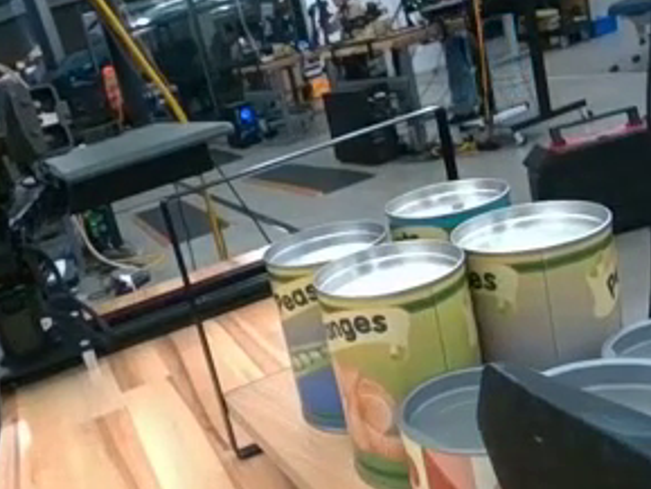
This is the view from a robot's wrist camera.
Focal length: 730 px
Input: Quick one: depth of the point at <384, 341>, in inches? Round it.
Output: ~13 in
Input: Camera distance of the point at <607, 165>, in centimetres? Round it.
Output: ~277 cm
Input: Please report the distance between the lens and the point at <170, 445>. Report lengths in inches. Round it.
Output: ~20 in
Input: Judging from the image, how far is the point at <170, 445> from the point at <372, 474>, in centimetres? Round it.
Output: ~21 cm
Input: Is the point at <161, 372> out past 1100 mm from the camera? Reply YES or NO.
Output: NO
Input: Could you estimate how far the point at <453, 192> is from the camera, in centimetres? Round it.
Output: ~45 cm
